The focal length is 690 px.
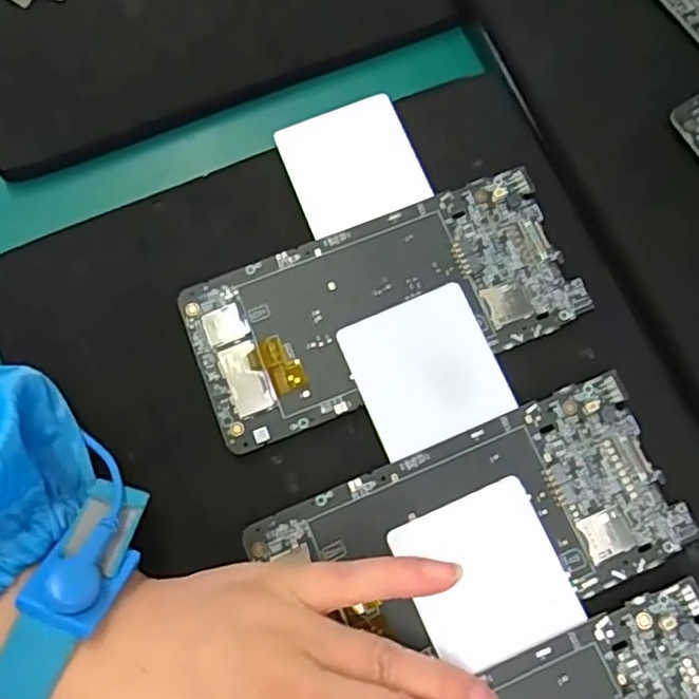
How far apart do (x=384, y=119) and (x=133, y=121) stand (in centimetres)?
12.2

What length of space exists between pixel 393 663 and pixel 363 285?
142mm

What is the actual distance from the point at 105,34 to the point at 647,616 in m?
0.360

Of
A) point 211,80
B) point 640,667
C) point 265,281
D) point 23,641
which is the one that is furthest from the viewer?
point 211,80

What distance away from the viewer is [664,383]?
0.887 feet

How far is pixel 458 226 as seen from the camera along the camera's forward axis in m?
0.289

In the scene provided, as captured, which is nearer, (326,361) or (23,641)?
(23,641)

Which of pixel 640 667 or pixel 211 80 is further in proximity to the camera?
pixel 211 80

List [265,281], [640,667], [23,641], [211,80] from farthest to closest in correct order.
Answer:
[211,80] → [265,281] → [640,667] → [23,641]

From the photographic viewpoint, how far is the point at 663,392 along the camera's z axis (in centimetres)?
26.9

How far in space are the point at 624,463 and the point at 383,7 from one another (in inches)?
9.57

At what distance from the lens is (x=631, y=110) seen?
0.292 m

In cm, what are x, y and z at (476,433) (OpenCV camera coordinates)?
(4.9, 3.2, 26.5)

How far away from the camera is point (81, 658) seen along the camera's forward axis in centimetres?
21.4

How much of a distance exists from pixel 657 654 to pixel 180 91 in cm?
31.4

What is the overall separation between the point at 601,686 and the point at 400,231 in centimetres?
18.7

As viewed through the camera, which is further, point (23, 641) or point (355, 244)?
point (355, 244)

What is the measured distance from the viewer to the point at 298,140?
30.7 centimetres

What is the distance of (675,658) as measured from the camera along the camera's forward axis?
242mm

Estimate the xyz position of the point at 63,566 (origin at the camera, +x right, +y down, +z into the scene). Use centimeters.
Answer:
(-9.1, 6.9, 21.9)

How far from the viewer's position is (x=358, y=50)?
0.344 m

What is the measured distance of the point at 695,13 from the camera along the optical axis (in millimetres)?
298

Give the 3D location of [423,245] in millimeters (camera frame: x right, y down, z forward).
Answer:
(31, -43, 287)
